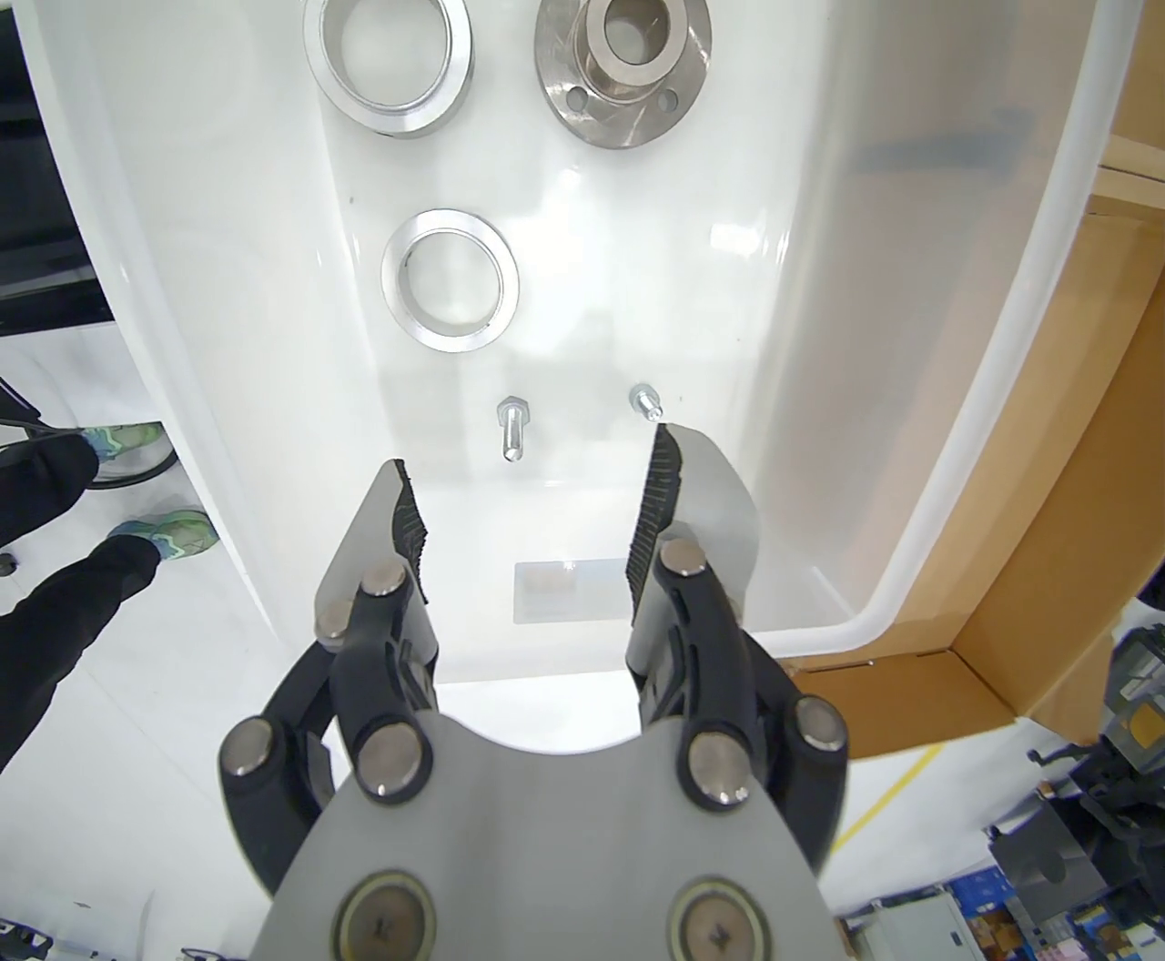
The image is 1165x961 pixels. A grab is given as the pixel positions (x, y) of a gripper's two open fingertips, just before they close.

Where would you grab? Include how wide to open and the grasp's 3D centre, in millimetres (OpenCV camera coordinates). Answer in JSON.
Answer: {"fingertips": [[377, 202], [520, 349]], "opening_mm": 71, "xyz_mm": [-41, -69, 166]}

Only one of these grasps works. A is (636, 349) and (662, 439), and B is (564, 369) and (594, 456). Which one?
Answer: A

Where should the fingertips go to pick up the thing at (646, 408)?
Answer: [[639, 369], [653, 425]]

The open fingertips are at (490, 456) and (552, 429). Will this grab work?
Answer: Yes

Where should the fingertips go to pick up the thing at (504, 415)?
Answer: [[480, 428], [547, 422]]

